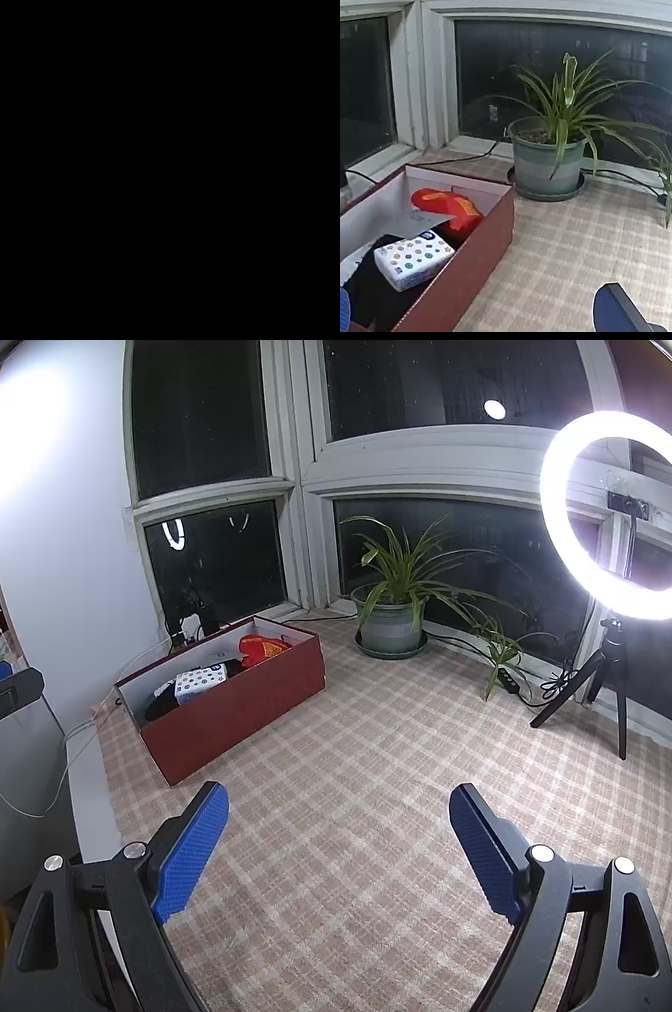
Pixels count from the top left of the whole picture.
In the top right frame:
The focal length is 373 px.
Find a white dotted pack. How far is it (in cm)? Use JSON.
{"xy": [414, 258], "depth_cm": 37.4}
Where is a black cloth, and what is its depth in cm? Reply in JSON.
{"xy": [383, 297], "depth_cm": 35.7}
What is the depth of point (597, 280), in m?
0.483
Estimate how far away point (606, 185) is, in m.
0.723
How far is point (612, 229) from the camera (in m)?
0.590
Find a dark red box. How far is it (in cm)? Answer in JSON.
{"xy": [430, 320], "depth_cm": 35.4}
